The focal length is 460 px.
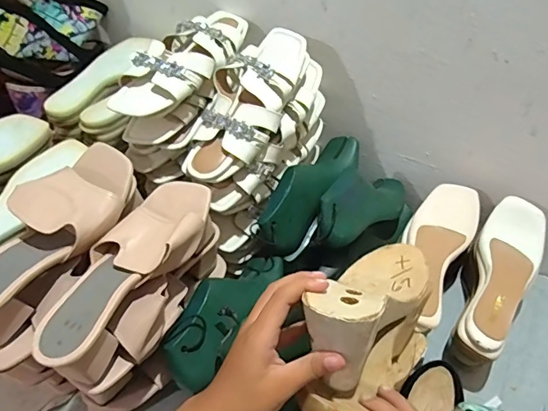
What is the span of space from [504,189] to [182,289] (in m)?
0.479

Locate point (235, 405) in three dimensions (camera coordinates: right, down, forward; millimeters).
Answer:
(-28, 149, 340)

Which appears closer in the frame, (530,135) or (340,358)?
(340,358)

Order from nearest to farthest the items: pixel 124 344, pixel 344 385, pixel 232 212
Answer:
pixel 344 385
pixel 124 344
pixel 232 212

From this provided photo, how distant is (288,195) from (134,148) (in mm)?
239

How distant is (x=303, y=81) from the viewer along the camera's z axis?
2.121ft

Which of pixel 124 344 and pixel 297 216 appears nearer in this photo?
pixel 124 344

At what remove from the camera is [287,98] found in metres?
0.616

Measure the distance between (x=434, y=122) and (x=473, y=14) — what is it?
0.548ft

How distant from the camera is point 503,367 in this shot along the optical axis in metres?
0.645

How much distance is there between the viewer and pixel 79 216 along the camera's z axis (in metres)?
0.470

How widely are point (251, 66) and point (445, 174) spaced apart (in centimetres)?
34.6

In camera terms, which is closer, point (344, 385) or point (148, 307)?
point (344, 385)

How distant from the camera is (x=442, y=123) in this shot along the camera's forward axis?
2.217 ft

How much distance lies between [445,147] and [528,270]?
0.212 metres

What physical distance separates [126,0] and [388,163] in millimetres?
545

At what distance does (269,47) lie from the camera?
64.9cm

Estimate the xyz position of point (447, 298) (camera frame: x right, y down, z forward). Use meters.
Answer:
(0.274, 0.147, 0.720)

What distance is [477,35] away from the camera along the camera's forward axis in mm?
568

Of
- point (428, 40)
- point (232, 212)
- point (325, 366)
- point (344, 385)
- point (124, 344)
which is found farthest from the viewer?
point (232, 212)

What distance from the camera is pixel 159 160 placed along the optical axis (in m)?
0.675

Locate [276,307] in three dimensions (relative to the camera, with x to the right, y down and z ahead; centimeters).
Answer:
(0.2, 7.8, 35.1)

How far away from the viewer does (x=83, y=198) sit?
48.4 centimetres
